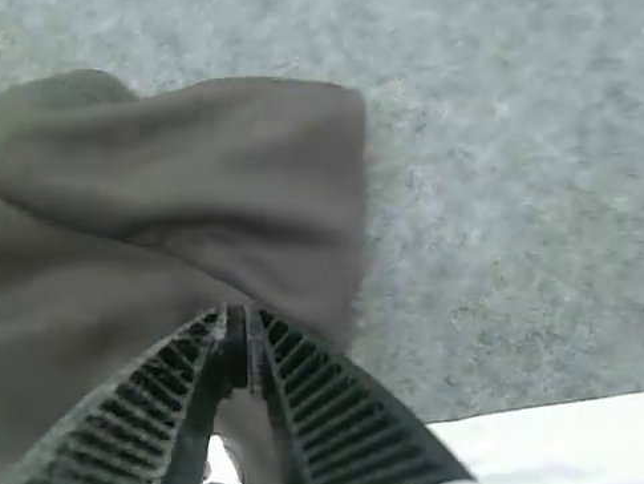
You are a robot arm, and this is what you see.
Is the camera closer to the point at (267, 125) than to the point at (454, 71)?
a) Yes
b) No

a

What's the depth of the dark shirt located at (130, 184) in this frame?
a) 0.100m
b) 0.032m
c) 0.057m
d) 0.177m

d

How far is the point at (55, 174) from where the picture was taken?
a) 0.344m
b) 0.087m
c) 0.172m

c

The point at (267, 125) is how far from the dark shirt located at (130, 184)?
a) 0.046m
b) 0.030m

a

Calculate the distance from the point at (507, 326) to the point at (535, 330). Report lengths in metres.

0.010m

